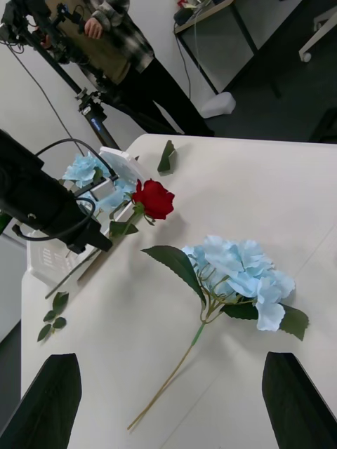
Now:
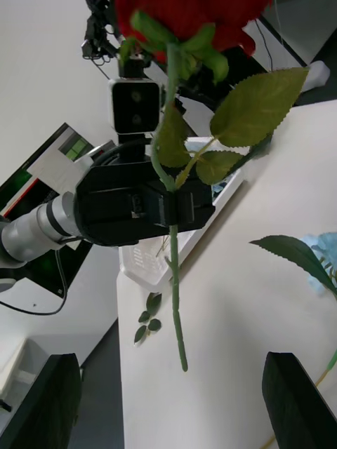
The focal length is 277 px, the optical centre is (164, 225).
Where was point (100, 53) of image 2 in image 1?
[18, 41]
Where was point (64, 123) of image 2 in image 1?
out of view
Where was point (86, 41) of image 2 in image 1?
[2, 24]
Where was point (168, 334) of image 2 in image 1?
[72, 330]
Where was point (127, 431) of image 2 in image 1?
hidden
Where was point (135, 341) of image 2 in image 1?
[39, 339]
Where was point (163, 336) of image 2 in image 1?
[68, 332]
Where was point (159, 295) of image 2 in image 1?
[66, 294]
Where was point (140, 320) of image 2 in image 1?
[45, 320]
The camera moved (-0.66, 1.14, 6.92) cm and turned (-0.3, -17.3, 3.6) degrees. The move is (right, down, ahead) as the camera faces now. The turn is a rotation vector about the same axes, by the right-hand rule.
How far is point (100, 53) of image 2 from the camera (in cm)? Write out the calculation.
Same point in image 1: (18, 41)
Lens distortion: too large to triangulate
Estimated depth ≈ 122.5 cm
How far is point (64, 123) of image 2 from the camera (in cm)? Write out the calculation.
Same point in image 1: out of view, so can't triangulate
Estimated depth ≈ 199.5 cm
